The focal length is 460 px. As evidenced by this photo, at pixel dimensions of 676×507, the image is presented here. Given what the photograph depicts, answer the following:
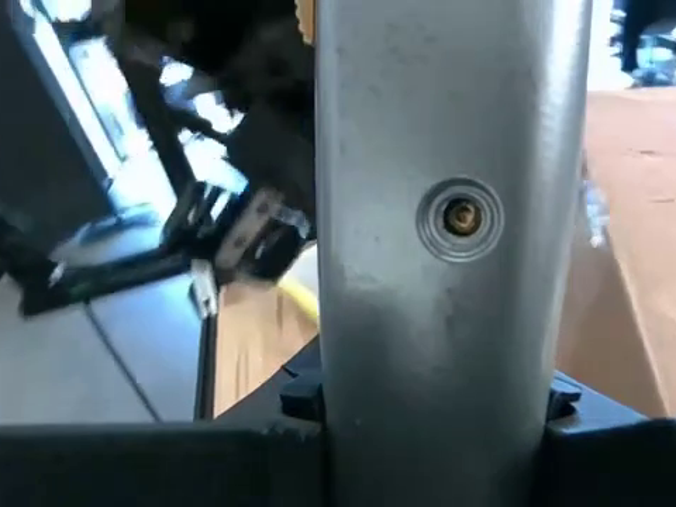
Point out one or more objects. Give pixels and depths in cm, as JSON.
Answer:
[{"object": "metal bar", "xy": [440, 211], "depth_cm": 5.3}]

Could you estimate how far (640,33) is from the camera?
9.667 ft

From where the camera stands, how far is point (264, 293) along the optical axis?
60.0 centimetres

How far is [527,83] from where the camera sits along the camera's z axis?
0.05 metres

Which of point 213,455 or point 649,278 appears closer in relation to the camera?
point 213,455

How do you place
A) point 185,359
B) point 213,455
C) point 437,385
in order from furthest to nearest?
point 185,359
point 437,385
point 213,455

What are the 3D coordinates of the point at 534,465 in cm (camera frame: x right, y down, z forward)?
(2.7, 2.9, 6.0)

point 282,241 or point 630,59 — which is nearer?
point 282,241

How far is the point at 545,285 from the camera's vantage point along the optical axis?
2.14 inches

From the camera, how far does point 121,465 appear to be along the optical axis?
0.04 meters

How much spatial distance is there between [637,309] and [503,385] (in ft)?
0.64

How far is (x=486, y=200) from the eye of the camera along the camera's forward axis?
52 mm

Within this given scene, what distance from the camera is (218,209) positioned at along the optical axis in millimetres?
206

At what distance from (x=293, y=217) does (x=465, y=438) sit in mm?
164

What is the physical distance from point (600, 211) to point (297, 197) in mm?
182

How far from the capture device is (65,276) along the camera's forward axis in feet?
2.29

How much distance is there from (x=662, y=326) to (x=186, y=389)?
1.448ft

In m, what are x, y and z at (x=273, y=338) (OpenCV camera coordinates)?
(-0.073, 0.098, 0.528)
